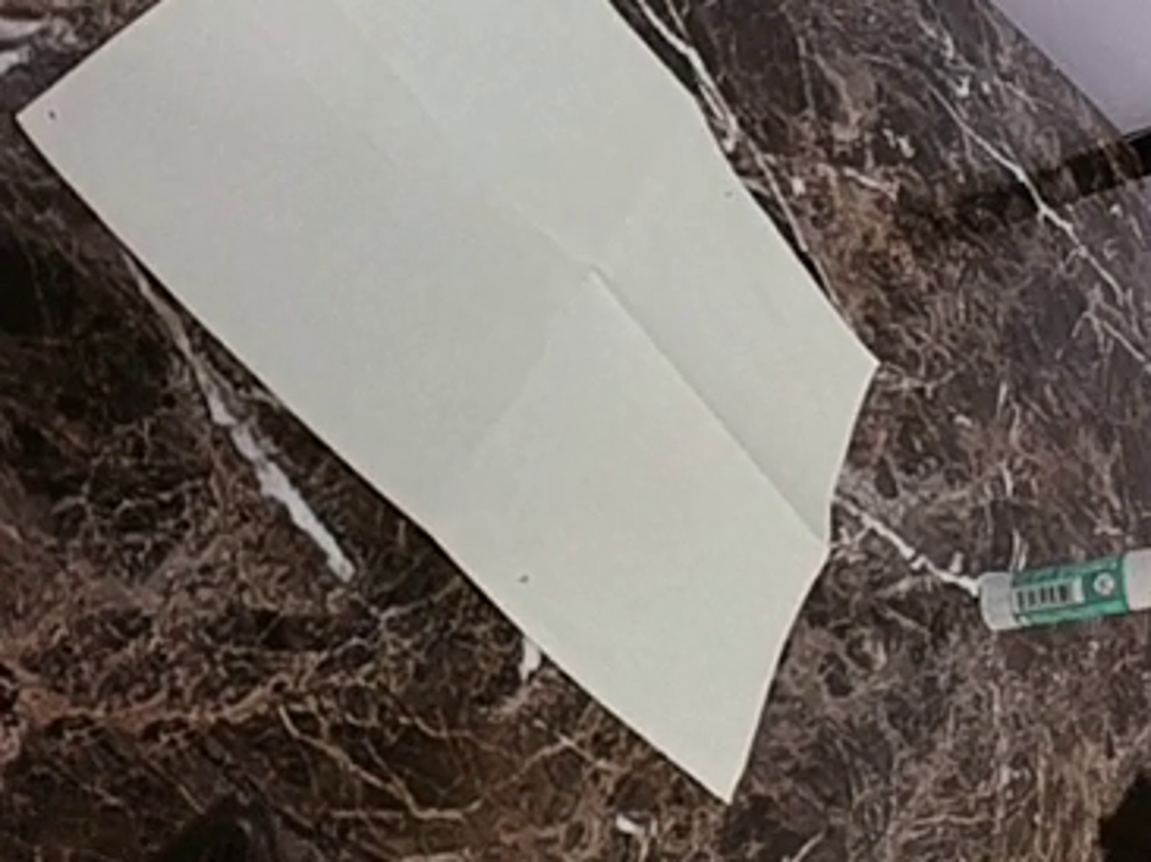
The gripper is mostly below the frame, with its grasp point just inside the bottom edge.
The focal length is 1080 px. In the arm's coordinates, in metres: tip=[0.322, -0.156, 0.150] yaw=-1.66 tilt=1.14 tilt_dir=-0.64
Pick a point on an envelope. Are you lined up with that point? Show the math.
Envelope: pixel (391, 149)
Going straight down, the gripper lands at: (155, 788)
Offset right in the image ≈ 0.036 m
Offset up in the image ≈ 0.157 m
Image right, in the arm's axes = (cos(yaw), sin(yaw)) = (cos(-1.66), sin(-1.66)) = (-0.089, -0.996)
Image up, in the arm's axes = (-sin(yaw), cos(yaw)) = (0.996, -0.089)
Move = offset right * image right + offset up * image up = 0.036 * (-0.089, -0.996) + 0.157 * (0.996, -0.089) = (0.153, -0.050) m
New position = tip + move = (0.322, -0.156) + (0.153, -0.050) = (0.475, -0.206) m
Length of the move = sqrt(0.153^2 + (-0.050)^2) = 0.161 m
Lined up (within 0.02 m)? 0.161 >= 0.02, so no
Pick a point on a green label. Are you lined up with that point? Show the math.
Green label: pixel (1061, 593)
Going straight down, the gripper lands at: (155, 788)
Offset right in the image ≈ 0.337 m
Offset up in the image ≈ 0.076 m
Image right, in the arm's axes = (cos(yaw), sin(yaw)) = (cos(-1.66), sin(-1.66)) = (-0.089, -0.996)
Image up, in the arm's axes = (-sin(yaw), cos(yaw)) = (0.996, -0.089)
Move = offset right * image right + offset up * image up = 0.337 * (-0.089, -0.996) + 0.076 * (0.996, -0.089) = (0.046, -0.342) m
New position = tip + move = (0.322, -0.156) + (0.046, -0.342) = (0.368, -0.498) m
Length of the move = sqrt(0.046^2 + (-0.342)^2) = 0.345 m
Lined up (within 0.02 m)? 0.345 >= 0.02, so no
